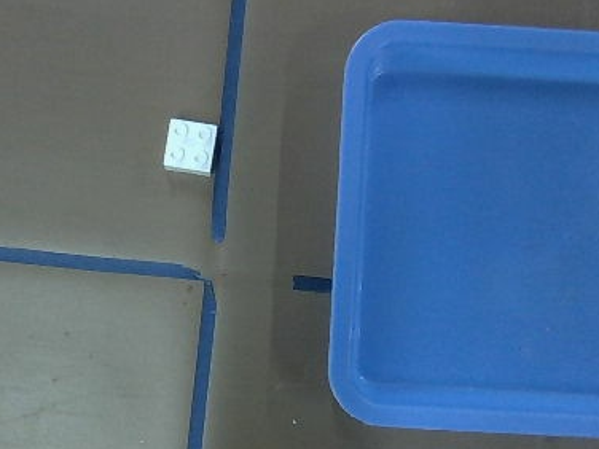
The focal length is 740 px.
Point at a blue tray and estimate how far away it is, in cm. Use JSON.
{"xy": [523, 268], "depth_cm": 51.3}
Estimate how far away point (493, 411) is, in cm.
48.7
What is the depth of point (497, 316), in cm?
51.3
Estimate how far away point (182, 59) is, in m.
0.51
